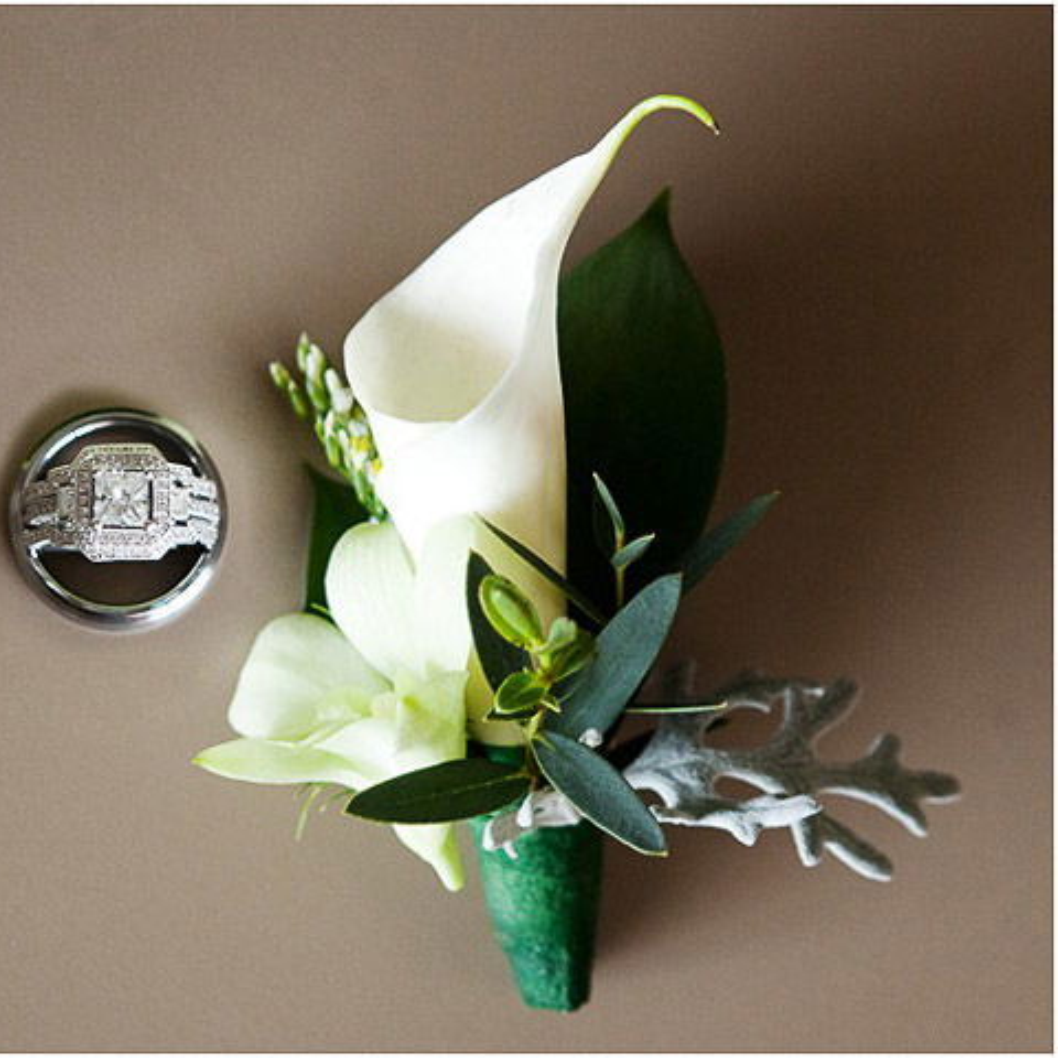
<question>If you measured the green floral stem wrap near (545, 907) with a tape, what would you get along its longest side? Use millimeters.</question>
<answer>About 28 mm.</answer>
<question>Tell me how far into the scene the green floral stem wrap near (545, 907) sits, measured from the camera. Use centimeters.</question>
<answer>Estimated at 26.0 cm.</answer>
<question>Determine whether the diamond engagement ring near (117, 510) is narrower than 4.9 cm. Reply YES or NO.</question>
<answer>YES</answer>
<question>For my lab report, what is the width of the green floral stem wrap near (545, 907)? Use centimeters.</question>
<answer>1.2 cm or so.</answer>
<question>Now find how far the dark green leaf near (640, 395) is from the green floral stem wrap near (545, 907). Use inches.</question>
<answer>Close to 2.2 in.</answer>
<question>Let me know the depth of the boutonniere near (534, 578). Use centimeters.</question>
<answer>Somewhere near 24.8 cm.</answer>
